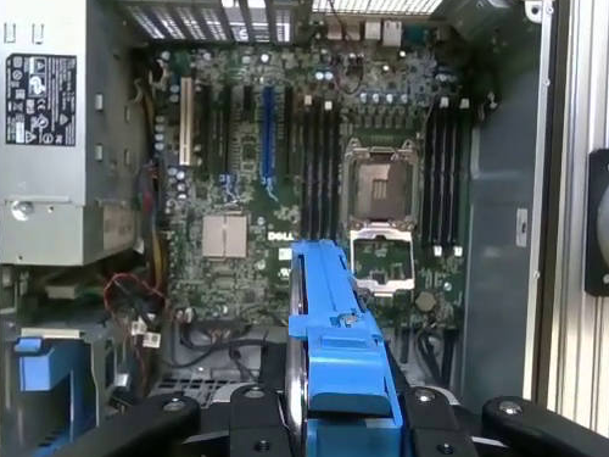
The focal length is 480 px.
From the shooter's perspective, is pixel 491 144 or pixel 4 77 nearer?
pixel 4 77

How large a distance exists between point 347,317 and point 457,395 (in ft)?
1.415

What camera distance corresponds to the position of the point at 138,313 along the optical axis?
1.436ft

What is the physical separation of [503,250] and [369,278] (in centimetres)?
13.5

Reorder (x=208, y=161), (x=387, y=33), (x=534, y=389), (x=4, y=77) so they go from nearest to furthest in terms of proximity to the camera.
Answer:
(x=4, y=77) → (x=534, y=389) → (x=387, y=33) → (x=208, y=161)

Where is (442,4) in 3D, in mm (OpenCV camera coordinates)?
(119, -194, 407)

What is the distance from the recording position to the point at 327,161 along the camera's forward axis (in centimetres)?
48.1

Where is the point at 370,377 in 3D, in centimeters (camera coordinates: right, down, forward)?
(1.4, 3.1, 10.2)

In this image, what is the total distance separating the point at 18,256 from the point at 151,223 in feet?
0.354

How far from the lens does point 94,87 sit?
13.56 inches

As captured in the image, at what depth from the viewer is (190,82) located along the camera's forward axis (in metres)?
0.460

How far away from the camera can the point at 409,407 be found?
3.95 inches

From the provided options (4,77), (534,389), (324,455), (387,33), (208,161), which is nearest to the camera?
(324,455)

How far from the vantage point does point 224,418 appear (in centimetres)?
10.3

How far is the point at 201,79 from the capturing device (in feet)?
1.540

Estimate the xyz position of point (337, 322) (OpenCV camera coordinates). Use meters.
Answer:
(0.009, 0.026, 0.136)

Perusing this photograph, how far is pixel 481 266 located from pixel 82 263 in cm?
35.3

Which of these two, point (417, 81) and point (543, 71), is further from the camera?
point (417, 81)

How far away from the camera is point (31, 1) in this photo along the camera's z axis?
32.0cm

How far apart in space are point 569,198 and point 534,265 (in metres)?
0.219

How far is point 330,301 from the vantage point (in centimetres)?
15.0

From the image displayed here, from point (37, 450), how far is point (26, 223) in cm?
20.2
